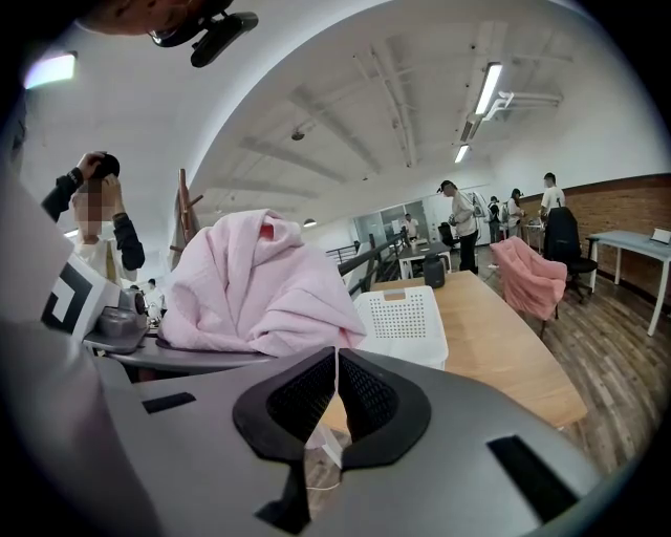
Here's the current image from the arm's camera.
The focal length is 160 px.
Depth to the spot at <439, 265>, please. I need it in feet. Number only. Answer: 2.8
What's the depth of the spot at <346, 157> in this frame in feet? Number only. Answer: 12.9
Find the distance between the spot at <236, 202> and the spot at <305, 216>. I need it in feet. Number only. Answer: 8.6
